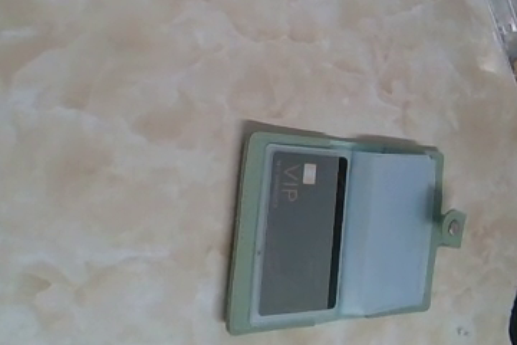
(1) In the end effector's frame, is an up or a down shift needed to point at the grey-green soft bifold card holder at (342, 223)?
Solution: Down
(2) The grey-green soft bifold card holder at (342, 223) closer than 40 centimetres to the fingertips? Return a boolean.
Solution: True
